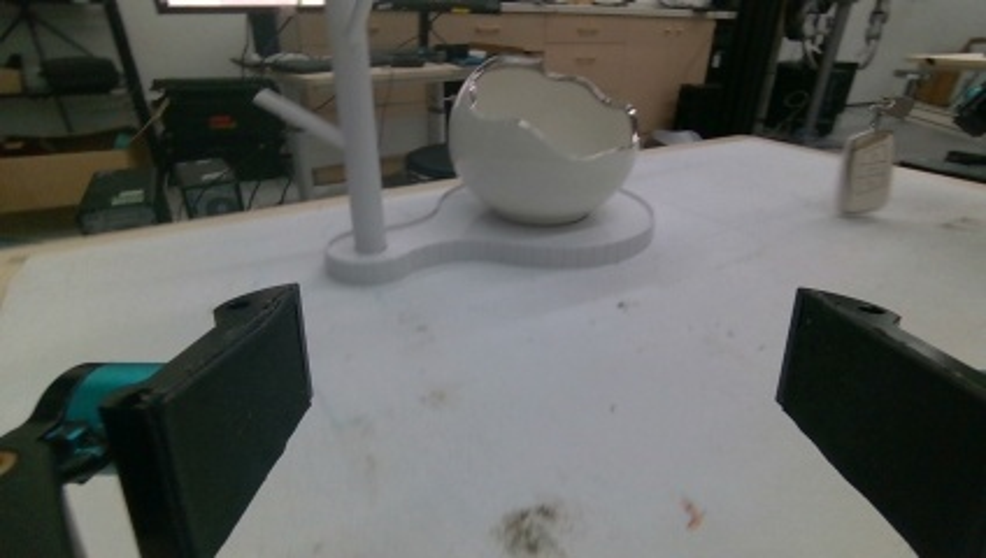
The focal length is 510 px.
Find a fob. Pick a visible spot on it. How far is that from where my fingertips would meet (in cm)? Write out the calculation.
Where the fingertips would meet: pixel (536, 312), depth: about 11.4 cm
Fob: pixel (868, 152), depth: about 42.0 cm
Forward = object depth - fingertip depth = 42.0 - 11.4 = 30.6 cm
Right of the fingertips: about 30.5 cm
Down from the fingertips: about -11.4 cm
Total distance = sqrt(forward^2 + right^2 + down^2) = sqrt(30.6^2 + 30.5^2 + (-11.4)^2) = 44.7 cm
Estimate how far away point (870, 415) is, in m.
0.076
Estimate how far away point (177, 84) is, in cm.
229.8
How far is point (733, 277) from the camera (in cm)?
32.6
